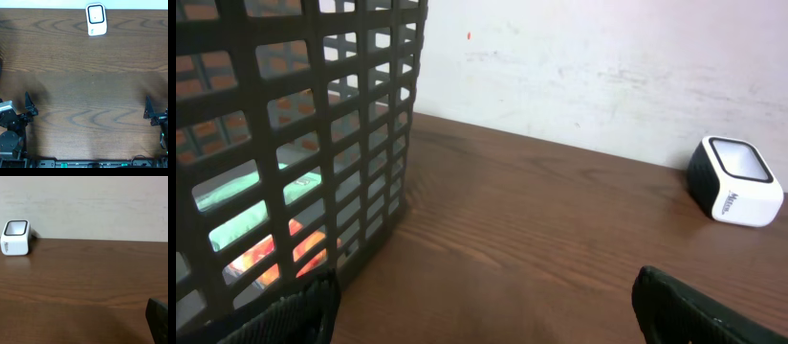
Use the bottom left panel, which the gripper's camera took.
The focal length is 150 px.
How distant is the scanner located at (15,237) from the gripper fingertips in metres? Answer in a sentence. That's about 0.418m.
